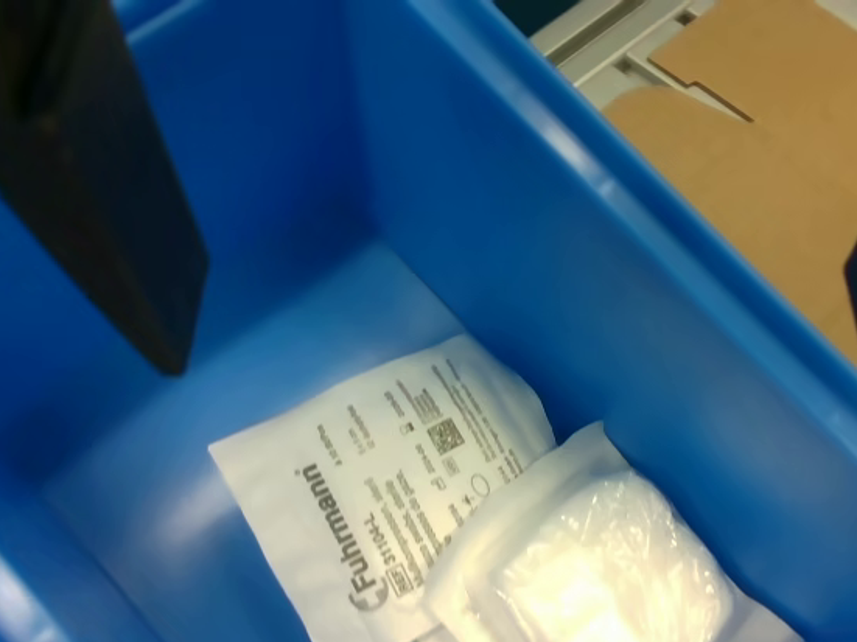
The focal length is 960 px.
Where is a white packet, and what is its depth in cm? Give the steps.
Position in the image: (353, 488)
Endpoints: (269, 564), (546, 420)
Span in pixels = √((546 − 269)² + (564 − 420)²) = 312 px
True span ≈ 8.4 cm
Depth = focal length × true span / span in pixels = 960 × 8.4 / 312 = 25.8 cm
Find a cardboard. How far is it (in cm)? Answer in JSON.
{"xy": [789, 179], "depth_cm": 38.3}
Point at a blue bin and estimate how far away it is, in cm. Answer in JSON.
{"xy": [398, 179], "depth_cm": 27.8}
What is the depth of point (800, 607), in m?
0.265
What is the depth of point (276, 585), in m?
0.272
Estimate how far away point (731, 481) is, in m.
0.244
